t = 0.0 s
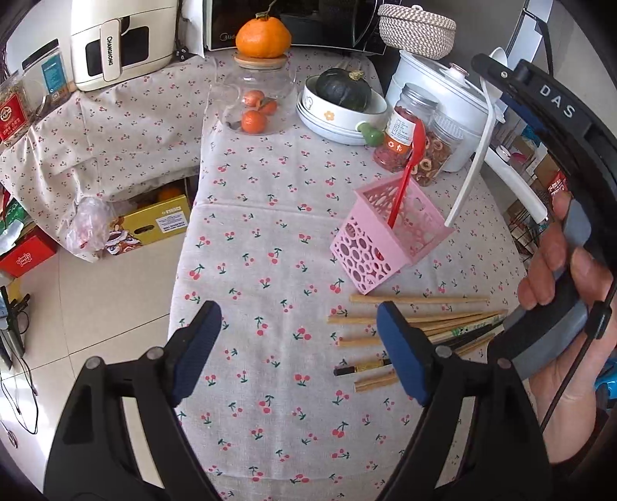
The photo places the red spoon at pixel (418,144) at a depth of 18.9 centimeters.
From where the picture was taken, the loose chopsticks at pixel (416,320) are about 23.4 centimeters away.
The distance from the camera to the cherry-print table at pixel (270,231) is 26.7 centimeters.
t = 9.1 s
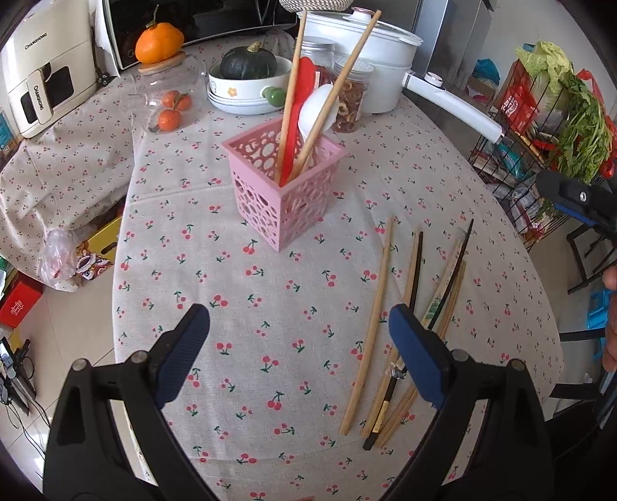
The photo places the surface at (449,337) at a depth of 20.0 centimeters.
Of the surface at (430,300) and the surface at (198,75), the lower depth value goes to the surface at (430,300).
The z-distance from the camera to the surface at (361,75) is 25.9 centimeters.
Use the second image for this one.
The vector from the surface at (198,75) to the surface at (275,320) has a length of 40.1 centimeters.
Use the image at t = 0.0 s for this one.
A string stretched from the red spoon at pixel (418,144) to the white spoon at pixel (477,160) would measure 7.5 centimeters.
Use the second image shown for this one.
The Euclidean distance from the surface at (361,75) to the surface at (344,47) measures 6.8 centimeters.
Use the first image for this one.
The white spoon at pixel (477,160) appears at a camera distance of 12.4 centimeters.
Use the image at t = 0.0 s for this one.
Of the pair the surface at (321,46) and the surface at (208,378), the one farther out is the surface at (321,46).
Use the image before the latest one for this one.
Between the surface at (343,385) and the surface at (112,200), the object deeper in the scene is the surface at (112,200).
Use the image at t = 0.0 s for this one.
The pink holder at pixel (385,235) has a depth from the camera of 17.4 centimeters.
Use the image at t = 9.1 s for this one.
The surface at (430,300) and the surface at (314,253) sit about 13.7 centimeters from each other.
